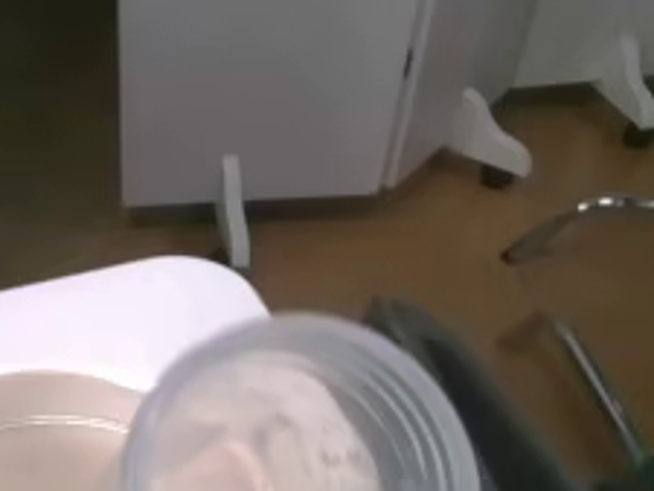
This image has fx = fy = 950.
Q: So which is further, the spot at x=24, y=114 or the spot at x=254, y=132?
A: the spot at x=24, y=114
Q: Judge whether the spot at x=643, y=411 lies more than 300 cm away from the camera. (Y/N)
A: N
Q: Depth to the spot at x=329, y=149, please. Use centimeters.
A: 144 cm
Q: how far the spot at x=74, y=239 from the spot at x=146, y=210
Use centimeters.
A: 13 cm
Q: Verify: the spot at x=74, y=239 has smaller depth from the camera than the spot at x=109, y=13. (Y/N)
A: Y
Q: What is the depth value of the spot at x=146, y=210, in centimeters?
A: 152 cm
